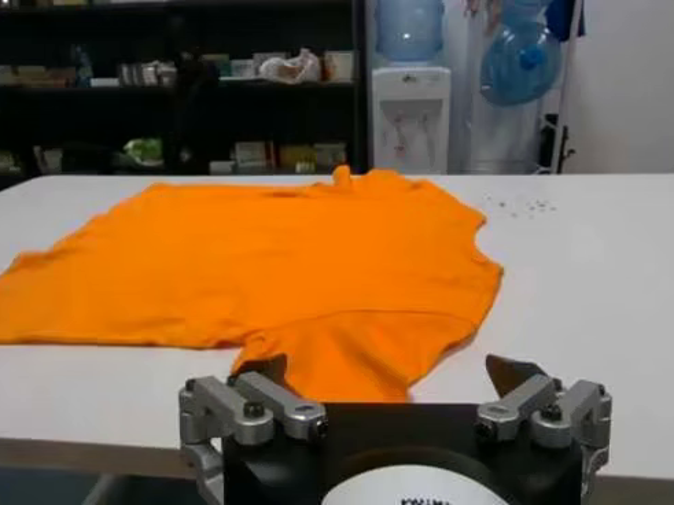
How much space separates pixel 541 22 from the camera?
1.61m

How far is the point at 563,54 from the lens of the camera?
5.154 ft

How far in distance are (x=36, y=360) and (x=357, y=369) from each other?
10.46 inches

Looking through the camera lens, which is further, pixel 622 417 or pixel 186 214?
pixel 186 214

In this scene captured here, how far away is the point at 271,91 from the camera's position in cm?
204.8

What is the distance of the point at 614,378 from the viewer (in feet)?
1.03

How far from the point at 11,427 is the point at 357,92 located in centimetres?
170.3

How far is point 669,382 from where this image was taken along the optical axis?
30.8cm

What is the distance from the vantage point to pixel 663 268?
0.45 metres

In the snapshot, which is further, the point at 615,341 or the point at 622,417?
the point at 615,341

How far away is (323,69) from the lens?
1.84 meters

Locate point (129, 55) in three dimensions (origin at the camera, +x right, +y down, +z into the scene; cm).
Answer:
(-93.6, -89.2, 209.2)

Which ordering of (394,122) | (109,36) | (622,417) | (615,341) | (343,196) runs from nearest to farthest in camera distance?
(622,417)
(615,341)
(343,196)
(394,122)
(109,36)

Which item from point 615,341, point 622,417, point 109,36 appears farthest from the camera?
point 109,36

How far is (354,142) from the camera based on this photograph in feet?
6.81

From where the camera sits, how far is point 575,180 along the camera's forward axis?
71.4 centimetres

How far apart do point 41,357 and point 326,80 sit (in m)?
1.69

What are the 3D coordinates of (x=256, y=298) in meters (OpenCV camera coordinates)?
(-0.078, 0.045, 0.444)

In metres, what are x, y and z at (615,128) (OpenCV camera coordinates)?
(1.283, -0.572, 1.978)

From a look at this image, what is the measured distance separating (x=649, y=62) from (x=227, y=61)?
1.82 metres

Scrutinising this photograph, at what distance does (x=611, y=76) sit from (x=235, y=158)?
1.72 metres

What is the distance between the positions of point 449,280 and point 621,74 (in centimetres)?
199.3

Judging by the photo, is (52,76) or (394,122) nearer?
(394,122)
